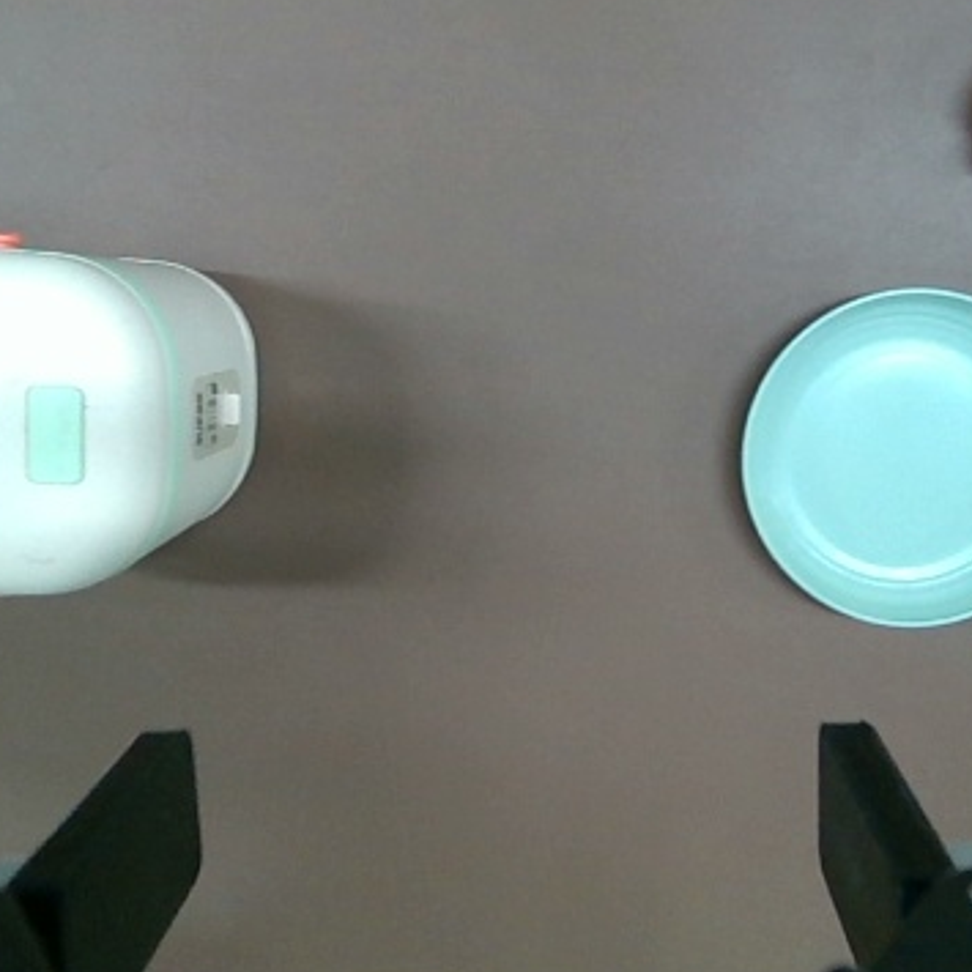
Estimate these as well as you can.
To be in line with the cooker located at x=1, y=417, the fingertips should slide twenty-five centimetres to the left.
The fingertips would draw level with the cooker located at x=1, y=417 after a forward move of thirty-one centimetres.
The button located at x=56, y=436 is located thirty-nine centimetres from the end effector's fingertips.
